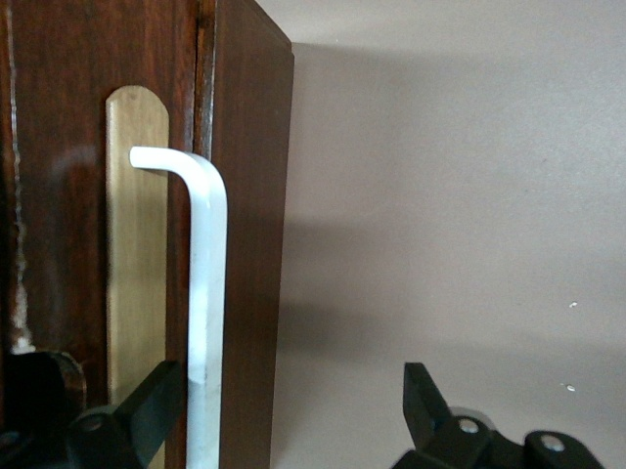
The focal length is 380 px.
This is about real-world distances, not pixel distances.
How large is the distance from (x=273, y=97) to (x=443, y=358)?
20.7 cm

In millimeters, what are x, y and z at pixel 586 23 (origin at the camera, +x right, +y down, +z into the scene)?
(156, -124, 217)

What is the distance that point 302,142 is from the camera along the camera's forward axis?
27.3 cm

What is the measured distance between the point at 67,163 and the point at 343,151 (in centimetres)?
18.5

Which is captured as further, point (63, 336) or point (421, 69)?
point (421, 69)

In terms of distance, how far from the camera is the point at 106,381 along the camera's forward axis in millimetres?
133

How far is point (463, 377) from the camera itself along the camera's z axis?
25.8 centimetres

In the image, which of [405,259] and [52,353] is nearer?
[52,353]

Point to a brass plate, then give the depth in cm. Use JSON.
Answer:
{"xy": [137, 245], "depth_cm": 13.7}

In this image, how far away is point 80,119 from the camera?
113mm

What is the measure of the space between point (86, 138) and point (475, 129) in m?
0.22

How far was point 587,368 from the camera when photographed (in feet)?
0.77

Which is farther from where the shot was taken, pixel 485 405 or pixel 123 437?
pixel 485 405

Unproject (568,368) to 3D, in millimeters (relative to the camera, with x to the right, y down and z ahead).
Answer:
(160, 83, 238)

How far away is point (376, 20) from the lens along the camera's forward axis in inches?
9.84

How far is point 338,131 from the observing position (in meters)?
0.27

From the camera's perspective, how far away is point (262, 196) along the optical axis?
0.782ft

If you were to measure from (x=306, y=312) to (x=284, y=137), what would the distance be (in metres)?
0.13
